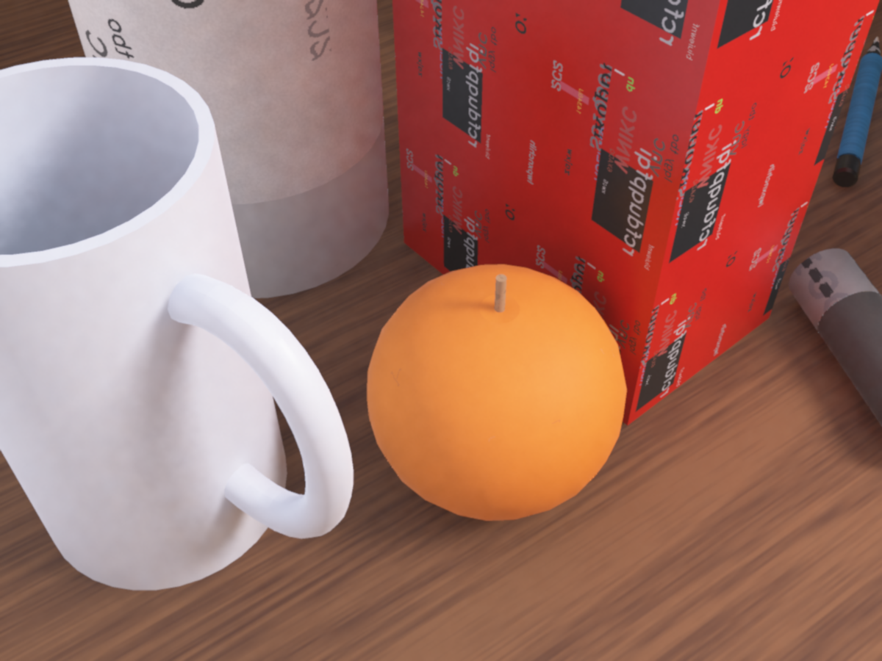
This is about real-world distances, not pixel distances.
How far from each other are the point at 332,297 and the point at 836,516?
16.5 cm

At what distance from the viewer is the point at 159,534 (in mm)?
233

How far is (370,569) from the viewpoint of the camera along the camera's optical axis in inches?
9.99

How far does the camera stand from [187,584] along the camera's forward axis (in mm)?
251

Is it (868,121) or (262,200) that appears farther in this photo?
(868,121)

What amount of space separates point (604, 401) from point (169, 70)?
143 mm

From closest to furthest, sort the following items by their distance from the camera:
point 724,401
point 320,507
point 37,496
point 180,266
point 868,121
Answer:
point 180,266 → point 320,507 → point 37,496 → point 724,401 → point 868,121

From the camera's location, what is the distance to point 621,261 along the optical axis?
0.248m

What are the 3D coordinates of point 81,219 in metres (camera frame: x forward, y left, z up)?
(0.238, 0.088, 0.027)

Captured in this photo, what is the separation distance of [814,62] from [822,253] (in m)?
0.091

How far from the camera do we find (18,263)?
0.167 metres

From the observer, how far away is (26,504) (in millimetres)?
268

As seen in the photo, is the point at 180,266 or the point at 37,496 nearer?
the point at 180,266

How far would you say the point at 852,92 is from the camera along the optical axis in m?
0.399

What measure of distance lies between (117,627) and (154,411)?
2.87 inches

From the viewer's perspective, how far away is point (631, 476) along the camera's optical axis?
27.3 cm

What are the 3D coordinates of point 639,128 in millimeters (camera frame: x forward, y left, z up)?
(220, -45, 45)

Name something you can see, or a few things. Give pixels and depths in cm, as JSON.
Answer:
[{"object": "mug", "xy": [120, 344], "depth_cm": 18.7}, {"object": "pen", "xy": [858, 118], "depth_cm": 37.2}]
